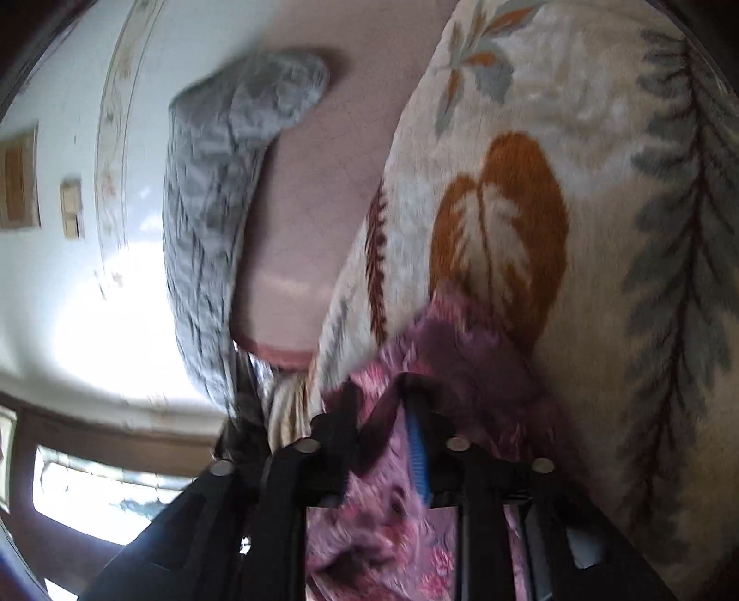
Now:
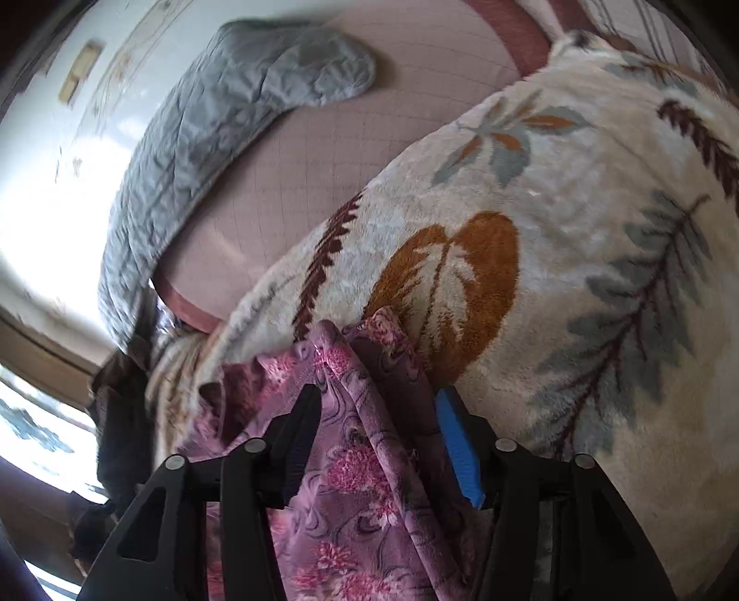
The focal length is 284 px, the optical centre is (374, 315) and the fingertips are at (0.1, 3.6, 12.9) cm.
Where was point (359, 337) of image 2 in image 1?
[428, 322]
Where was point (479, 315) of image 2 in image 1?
[540, 249]
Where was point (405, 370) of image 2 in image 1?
[484, 340]
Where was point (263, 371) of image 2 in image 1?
[358, 387]
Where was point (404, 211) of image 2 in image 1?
[425, 176]
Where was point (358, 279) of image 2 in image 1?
[413, 262]
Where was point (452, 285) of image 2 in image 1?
[501, 228]
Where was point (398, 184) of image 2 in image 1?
[409, 152]
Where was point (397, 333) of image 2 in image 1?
[463, 303]
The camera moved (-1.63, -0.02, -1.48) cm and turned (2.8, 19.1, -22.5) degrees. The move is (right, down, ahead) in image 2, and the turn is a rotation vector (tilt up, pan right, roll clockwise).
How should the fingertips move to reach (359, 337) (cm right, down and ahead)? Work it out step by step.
Same point in image 1: (428, 322)
Lens distortion: small
With the camera's turn undone = (428, 322) rotated by (-2.8, -19.1, 22.5) degrees = (325, 337)
Disparity in x = 325 − 359 = -34 px
Pixels from centre = 325 − 374 = -49 px
Depth = (focal length × move right − pixels from centre × move ahead) / disparity = (284 × (-1.63) − (-49) × (-1.48)) / (-34) = (-462.92 − 72.52) / (-34) = -535.44 / (-34) = 15.7 cm
Right of the camera = (x − centre x) × depth / focal length = (359 − 374) × 15.7 / 284 = -0.8 cm
Down from the camera = (y − centre y) × depth / focal length = (337 − 315) × 15.7 / 284 = 1.2 cm
From the fingertips = (right, down, depth) − fingertips = (-0.8, 1.2, 15.7) − (0.1, 3.6, 12.9) = (-0.9, -2.4, 2.8) cm
Between the fingers? no
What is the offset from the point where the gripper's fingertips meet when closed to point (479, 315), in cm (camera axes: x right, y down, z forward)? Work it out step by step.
Same point in image 1: (540, 249)
Lens distortion: too large to triangulate
Depth by eye ≈ 14.7 cm
Right of the camera ≈ 5.7 cm
Down from the camera ≈ 0.0 cm
From the fingertips = (right, down, depth) − fingertips = (5.7, 0.0, 14.7) − (0.1, 3.6, 12.9) = (5.6, -3.6, 1.8) cm
Between the fingers? no
